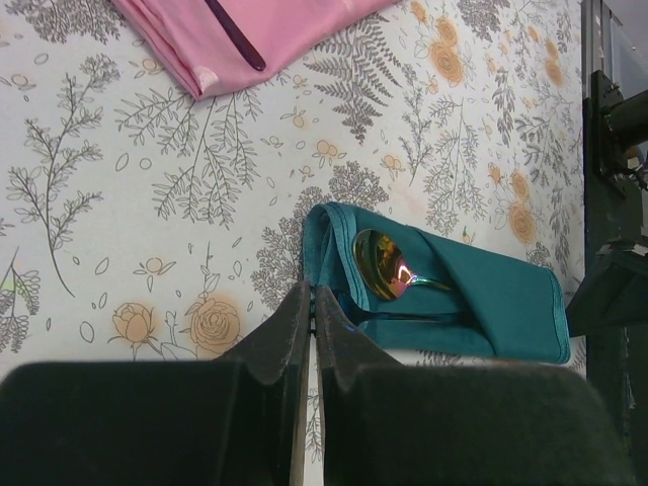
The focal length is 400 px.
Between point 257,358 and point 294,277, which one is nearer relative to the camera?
point 257,358

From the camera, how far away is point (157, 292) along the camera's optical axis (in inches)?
7.78

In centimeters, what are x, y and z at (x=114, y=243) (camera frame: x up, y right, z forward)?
(0.2, -9.9, 19.3)

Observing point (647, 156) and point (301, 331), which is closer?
point (301, 331)

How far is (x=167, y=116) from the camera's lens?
223 millimetres

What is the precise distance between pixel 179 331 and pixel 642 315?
357mm

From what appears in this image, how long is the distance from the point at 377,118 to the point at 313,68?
2.45 inches

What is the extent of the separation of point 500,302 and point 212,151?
0.759 feet

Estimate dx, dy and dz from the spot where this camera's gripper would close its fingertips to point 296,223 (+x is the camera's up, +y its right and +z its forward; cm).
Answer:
(3.3, -1.1, 10.0)

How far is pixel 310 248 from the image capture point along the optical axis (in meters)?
0.239

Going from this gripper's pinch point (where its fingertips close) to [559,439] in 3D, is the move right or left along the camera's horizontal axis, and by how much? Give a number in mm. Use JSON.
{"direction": "right", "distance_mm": 20}

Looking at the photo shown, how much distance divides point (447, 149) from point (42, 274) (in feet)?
1.014

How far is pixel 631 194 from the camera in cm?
53.2

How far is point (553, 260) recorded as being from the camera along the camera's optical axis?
391 mm

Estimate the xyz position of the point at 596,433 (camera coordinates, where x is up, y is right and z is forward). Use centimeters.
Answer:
(-1.4, 2.2, 3.0)

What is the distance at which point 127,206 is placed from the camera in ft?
0.658

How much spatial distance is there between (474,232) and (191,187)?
0.236 meters

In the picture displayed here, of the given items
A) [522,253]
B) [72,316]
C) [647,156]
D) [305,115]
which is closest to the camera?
[72,316]

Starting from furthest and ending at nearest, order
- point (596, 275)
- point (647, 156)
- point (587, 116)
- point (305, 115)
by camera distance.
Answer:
point (647, 156) > point (587, 116) > point (596, 275) > point (305, 115)

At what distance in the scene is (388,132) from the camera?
1.031 ft

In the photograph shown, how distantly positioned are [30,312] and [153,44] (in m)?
0.156

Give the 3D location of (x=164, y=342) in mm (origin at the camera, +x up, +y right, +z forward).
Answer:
(-47, -74, 194)

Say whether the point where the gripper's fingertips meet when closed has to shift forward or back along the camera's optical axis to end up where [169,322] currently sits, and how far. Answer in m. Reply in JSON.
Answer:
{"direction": "forward", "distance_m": 0.048}

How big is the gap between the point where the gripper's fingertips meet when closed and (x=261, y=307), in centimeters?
8.1

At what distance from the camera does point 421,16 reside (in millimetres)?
380

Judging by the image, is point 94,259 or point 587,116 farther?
point 587,116

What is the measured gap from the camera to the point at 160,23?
21.6 cm
